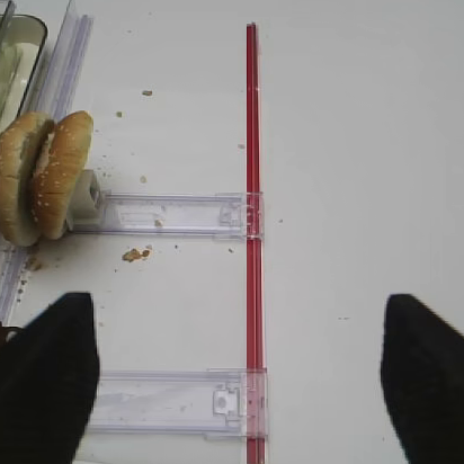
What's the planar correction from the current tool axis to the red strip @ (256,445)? 0.010 m right, 0.178 m down
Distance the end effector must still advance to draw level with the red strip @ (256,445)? roughly 0.137 m
